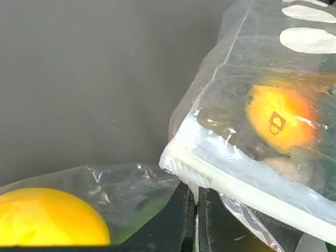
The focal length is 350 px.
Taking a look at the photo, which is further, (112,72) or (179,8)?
(179,8)

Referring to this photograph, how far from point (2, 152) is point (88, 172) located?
0.203 feet

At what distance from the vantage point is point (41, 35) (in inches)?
11.05

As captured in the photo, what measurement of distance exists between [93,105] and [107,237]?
0.108 metres

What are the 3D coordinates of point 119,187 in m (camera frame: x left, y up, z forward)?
(0.037, -0.047, 0.268)

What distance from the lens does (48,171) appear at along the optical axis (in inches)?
10.38

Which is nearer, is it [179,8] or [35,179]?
[35,179]

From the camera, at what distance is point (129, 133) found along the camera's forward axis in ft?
0.938

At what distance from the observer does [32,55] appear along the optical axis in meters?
0.276

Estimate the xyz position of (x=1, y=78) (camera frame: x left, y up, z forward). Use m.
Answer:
(0.123, 0.035, 0.267)

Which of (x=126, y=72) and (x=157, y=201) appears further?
(x=126, y=72)

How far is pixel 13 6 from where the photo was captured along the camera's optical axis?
0.914 feet

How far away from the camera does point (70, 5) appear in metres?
0.291

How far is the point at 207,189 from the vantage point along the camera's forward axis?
12.8cm

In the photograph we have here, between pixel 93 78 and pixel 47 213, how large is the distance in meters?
0.120

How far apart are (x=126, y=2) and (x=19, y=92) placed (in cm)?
11.7

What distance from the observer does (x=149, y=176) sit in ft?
0.918
